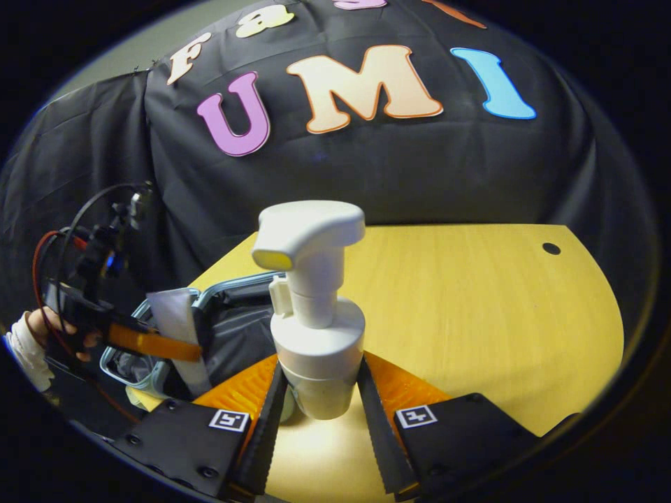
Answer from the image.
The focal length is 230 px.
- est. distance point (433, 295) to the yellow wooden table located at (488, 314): 4.7 in
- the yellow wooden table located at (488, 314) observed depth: 12.4 in
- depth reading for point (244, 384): 3.4 in
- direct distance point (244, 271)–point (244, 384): 23.1 in
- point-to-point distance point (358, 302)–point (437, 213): 16.1 in
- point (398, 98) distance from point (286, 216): 24.6 in
